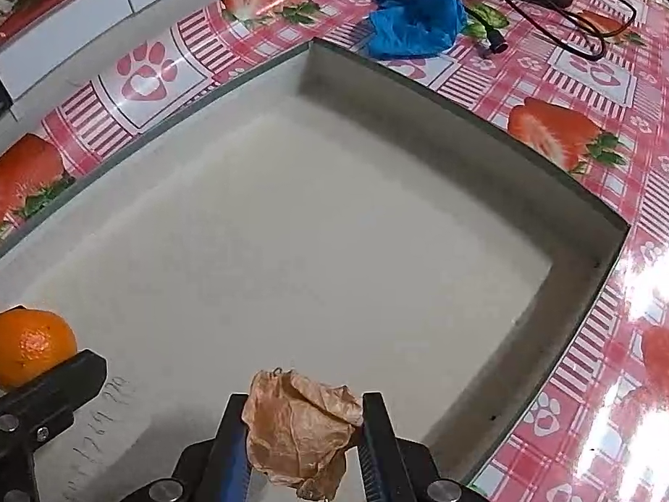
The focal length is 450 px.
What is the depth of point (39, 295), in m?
0.198
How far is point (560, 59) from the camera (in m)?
0.277
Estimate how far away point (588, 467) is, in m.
0.146
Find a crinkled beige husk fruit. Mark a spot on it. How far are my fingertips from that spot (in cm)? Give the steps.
Where the fingertips would meet: pixel (310, 414), depth ~ 12.9 cm
Crinkled beige husk fruit: pixel (303, 422), depth ~ 10.2 cm
Ahead = object depth - fingertip depth = 10.2 - 12.9 = -2.7 cm
Right of the fingertips ~ -0.2 cm
Down from the fingertips ~ -0.6 cm
Distance = sqrt(ahead**2 + right**2 + down**2) = sqrt((-2.7)**2 + (-0.2)**2 + (-0.6)**2) = 2.8 cm
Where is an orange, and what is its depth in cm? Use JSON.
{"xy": [22, 344], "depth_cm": 12.1}
